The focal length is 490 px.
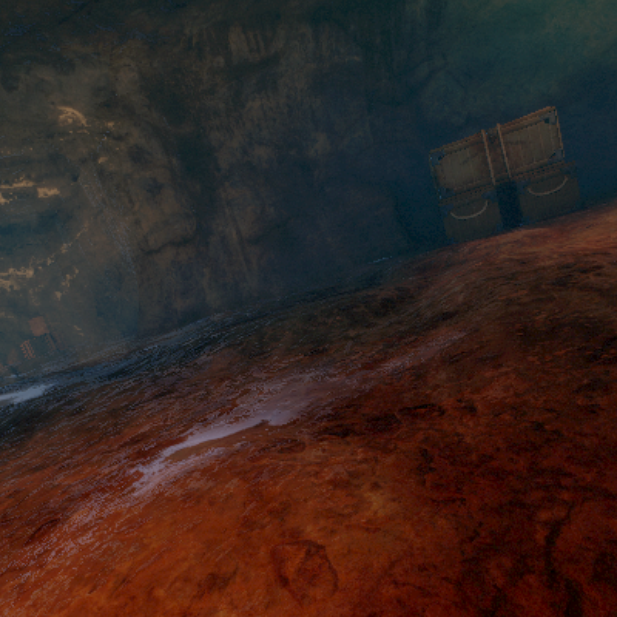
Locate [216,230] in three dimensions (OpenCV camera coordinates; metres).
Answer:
(-1.99, -1.64, 11.26)

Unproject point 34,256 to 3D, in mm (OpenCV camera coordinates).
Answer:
(-9544, -1684, 18060)

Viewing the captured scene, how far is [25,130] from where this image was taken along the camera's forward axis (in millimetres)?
10160

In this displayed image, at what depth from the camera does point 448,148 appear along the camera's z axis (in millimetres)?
8747

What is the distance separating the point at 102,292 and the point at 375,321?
13368 mm

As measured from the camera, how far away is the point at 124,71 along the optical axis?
33.0ft

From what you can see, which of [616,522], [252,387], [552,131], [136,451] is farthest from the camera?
[552,131]

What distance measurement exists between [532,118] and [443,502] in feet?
28.1

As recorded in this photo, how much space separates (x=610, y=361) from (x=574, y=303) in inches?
33.7

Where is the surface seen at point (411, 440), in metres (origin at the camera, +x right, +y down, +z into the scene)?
(0.36, 0.47, 1.67)

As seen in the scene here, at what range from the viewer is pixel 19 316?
17.5m

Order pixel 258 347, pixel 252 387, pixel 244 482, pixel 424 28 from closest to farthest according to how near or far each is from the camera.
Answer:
pixel 244 482 → pixel 252 387 → pixel 258 347 → pixel 424 28

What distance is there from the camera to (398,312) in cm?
441

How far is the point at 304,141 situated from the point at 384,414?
11.4 m

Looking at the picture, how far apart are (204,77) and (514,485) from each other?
1070 cm

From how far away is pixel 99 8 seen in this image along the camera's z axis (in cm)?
845

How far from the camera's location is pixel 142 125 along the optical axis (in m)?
10.3

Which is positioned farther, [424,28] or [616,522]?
[424,28]

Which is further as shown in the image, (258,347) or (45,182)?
(45,182)

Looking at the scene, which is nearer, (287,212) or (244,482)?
(244,482)

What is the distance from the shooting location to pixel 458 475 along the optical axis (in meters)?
1.38

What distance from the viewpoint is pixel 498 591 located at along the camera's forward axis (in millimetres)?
951

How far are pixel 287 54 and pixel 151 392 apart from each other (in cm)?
915
